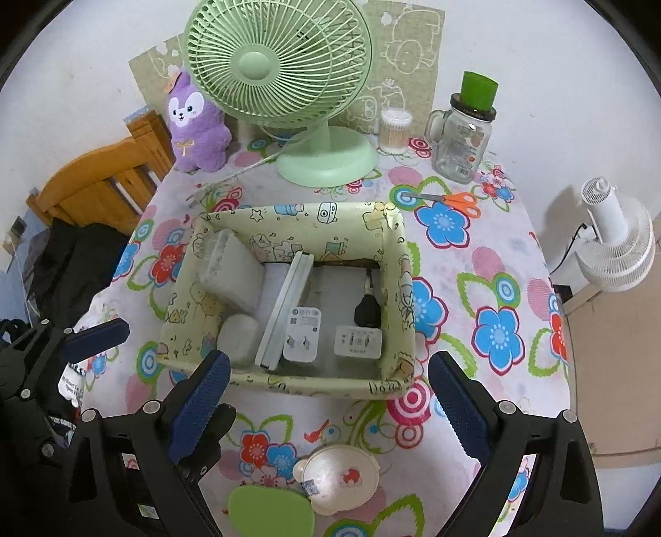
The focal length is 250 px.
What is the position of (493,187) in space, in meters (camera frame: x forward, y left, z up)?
(0.364, -0.295, 0.171)

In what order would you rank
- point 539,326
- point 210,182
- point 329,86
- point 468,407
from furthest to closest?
point 210,182, point 539,326, point 329,86, point 468,407

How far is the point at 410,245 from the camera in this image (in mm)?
315

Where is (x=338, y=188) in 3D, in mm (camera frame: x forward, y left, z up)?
(372, -16, 144)

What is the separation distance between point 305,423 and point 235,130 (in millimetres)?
549

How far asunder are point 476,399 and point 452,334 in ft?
0.676

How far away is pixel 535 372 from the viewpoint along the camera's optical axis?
221 millimetres

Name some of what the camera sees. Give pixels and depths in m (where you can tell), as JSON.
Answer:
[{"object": "black plug", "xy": [365, 312], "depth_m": 0.264}, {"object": "round cream compact", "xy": [336, 476], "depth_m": 0.191}, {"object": "white oval case", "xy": [237, 336], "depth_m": 0.245}, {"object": "green desk fan", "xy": [285, 70], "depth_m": 0.178}, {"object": "pale yellow cartoon-print box", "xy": [296, 386], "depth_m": 0.153}, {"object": "wooden chair", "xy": [103, 182]}]

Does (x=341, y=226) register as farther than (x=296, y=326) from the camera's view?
Yes

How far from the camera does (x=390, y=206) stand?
0.214m

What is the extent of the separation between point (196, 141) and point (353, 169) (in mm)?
289

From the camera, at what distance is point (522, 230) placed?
0.317 meters

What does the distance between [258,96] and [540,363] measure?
0.457 meters

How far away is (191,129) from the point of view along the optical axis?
0.344m

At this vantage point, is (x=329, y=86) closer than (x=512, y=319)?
Yes

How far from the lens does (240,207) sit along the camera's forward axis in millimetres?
370

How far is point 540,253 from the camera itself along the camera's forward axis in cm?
29.7

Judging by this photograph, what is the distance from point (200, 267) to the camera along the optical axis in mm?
221
